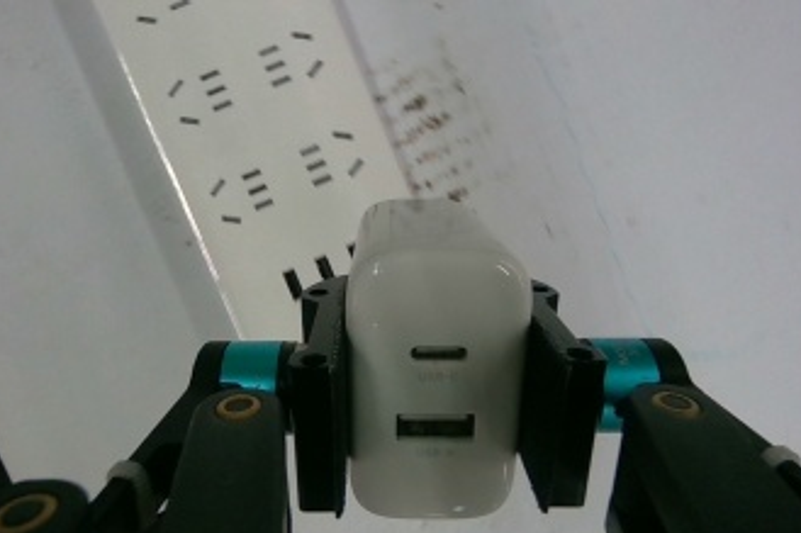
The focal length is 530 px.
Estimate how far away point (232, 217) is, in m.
0.211
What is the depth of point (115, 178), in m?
0.237
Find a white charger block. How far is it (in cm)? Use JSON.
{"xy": [439, 376], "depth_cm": 8.8}
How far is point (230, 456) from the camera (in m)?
0.061
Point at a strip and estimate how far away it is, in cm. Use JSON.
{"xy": [247, 147], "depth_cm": 20.9}
